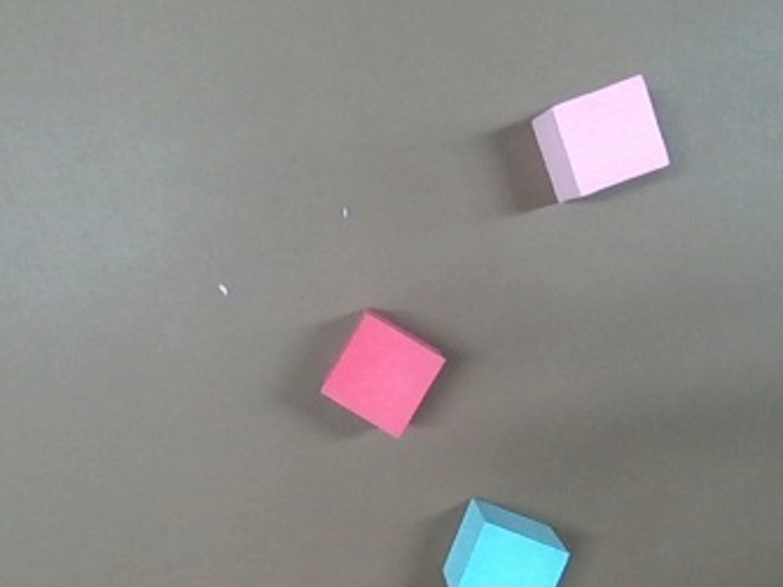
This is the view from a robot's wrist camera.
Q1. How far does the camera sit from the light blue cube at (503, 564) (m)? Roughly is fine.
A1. Roughly 0.61 m from the viewpoint.

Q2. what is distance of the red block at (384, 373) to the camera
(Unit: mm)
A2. The depth is 584 mm.

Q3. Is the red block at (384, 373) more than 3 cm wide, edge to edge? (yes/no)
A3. Yes.

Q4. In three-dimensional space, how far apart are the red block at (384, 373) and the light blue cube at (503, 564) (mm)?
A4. Close to 155 mm.

